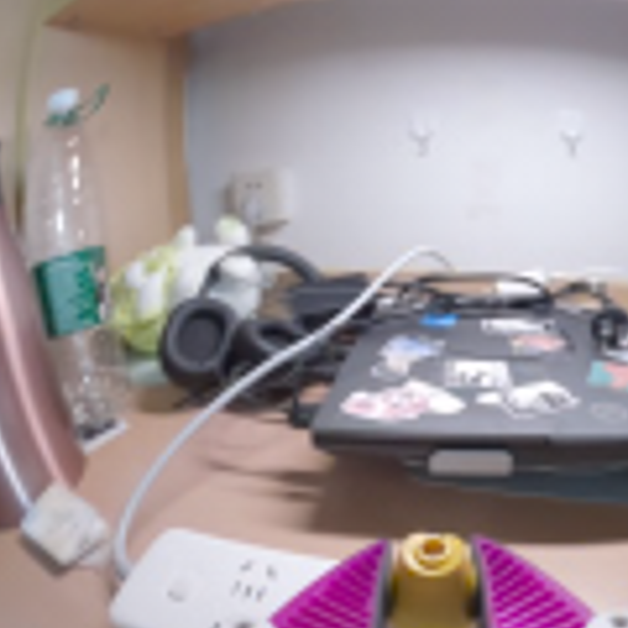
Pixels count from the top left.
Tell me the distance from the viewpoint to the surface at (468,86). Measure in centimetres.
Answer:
58.1
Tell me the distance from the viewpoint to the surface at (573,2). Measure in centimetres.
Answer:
47.9
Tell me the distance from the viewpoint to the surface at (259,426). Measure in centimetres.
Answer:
37.6
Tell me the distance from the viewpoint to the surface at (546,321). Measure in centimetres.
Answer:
37.8
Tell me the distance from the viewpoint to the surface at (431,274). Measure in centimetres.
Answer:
44.4
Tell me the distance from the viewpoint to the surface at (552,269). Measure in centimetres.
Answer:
61.5
